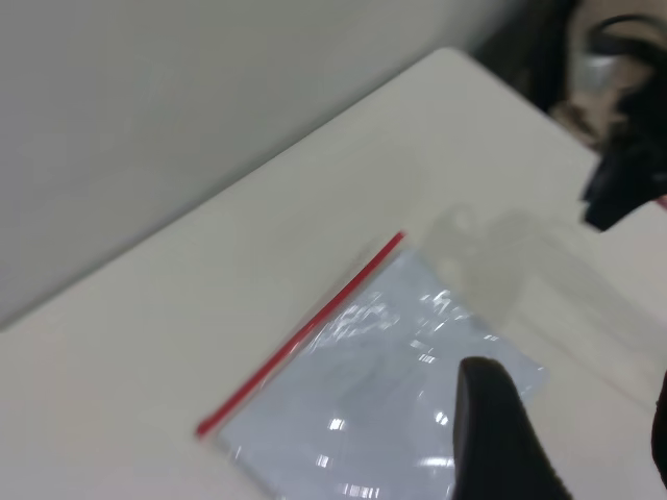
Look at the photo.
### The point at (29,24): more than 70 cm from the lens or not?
No

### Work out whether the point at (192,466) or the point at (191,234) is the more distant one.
The point at (191,234)

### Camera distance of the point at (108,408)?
Around 61.9 cm

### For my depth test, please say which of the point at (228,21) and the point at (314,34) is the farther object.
The point at (314,34)

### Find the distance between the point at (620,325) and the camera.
Around 80.8 cm

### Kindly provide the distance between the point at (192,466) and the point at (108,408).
Around 9.8 cm

